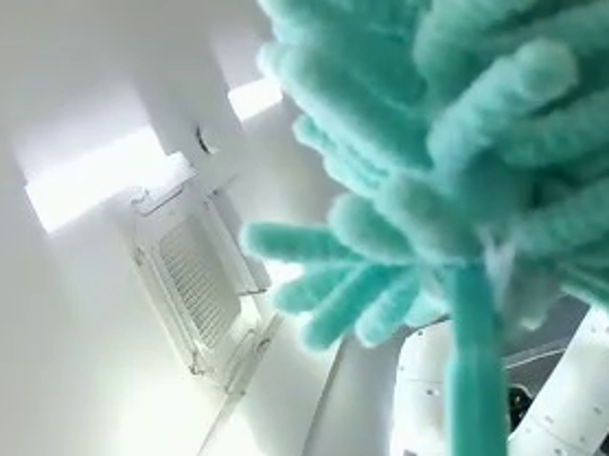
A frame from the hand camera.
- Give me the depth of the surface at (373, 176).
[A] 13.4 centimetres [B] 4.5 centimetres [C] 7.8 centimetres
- A
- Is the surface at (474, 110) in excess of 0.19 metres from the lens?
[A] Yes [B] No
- B
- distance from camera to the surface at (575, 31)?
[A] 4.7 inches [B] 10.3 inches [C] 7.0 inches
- A
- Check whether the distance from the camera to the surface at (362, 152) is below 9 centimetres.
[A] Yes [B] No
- B
